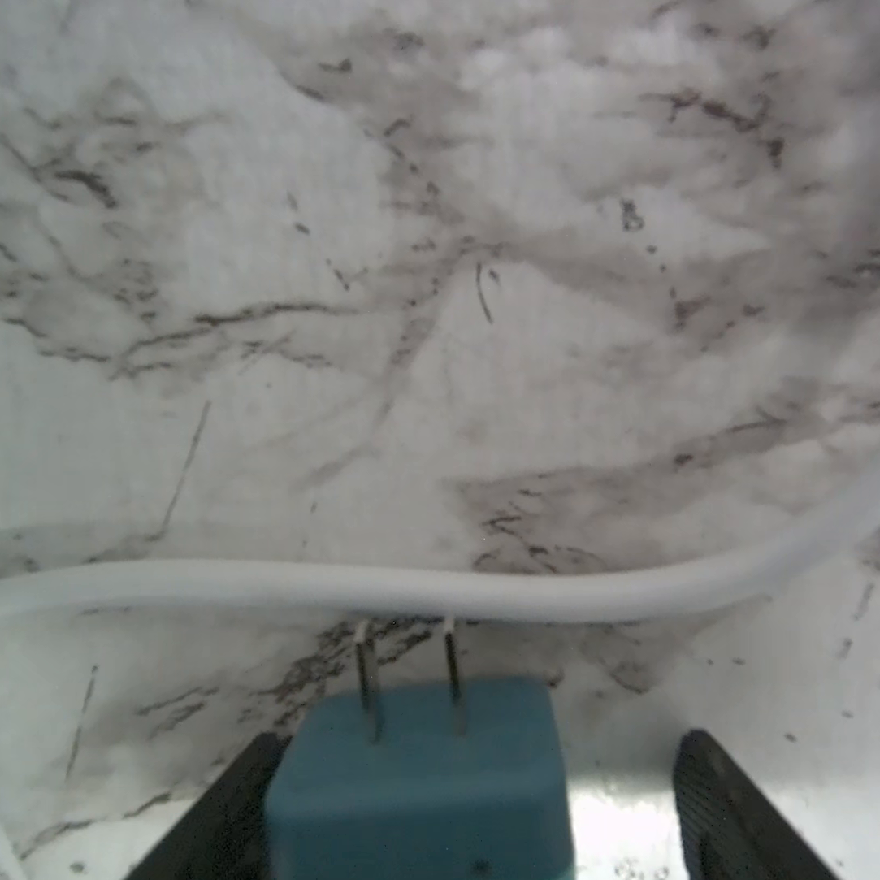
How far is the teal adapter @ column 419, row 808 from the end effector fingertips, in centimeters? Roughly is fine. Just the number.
3
